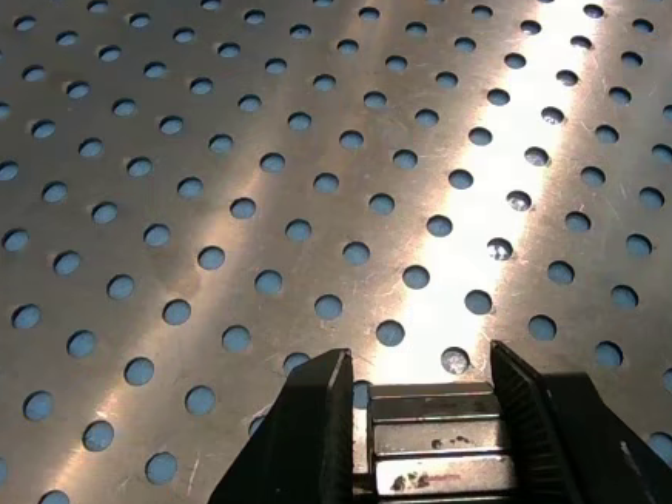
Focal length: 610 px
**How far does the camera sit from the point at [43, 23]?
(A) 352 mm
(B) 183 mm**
B

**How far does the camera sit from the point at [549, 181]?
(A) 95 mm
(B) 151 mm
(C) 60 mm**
B

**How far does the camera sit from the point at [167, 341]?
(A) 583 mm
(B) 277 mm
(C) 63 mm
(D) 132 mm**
D

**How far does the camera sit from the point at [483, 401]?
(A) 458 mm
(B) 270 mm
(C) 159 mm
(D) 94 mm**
D

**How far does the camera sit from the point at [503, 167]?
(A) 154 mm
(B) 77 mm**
A

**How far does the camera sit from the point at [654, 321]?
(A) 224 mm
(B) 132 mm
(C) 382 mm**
B

